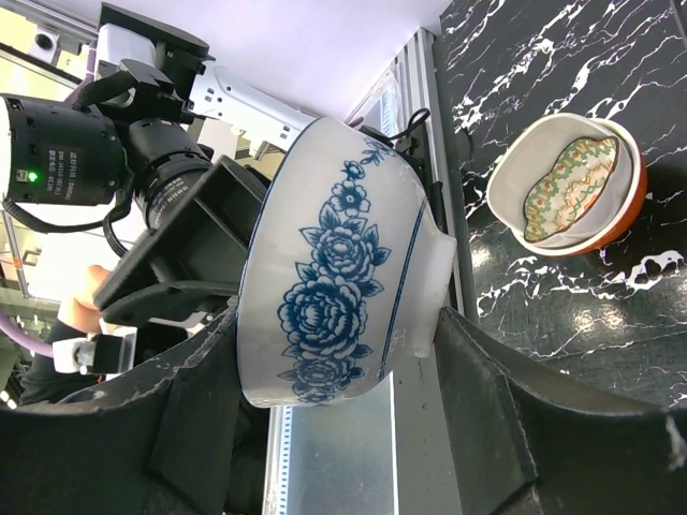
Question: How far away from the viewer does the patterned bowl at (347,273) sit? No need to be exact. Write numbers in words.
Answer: Five inches.

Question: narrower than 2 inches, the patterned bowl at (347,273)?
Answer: No.

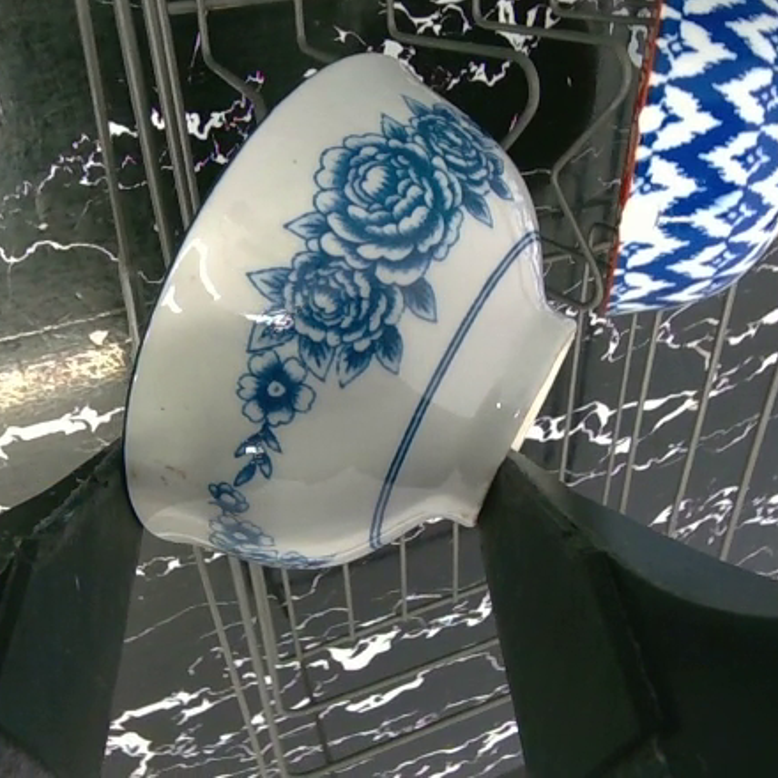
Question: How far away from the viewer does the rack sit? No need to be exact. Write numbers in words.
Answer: Fifteen inches.

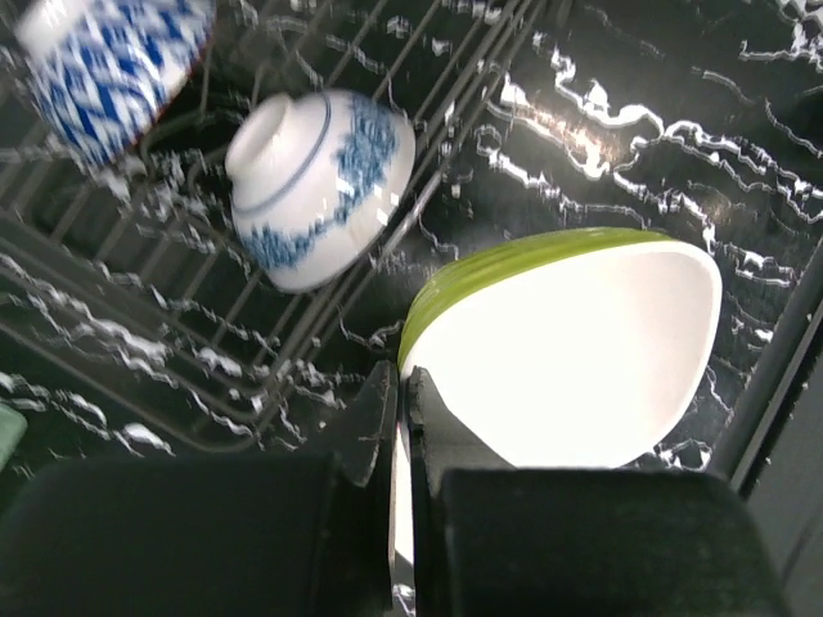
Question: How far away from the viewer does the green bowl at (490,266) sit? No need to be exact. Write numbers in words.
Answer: Five inches.

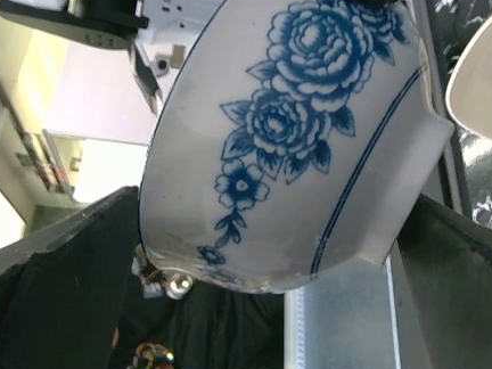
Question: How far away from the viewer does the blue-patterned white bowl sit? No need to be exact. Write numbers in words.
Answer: Four inches.

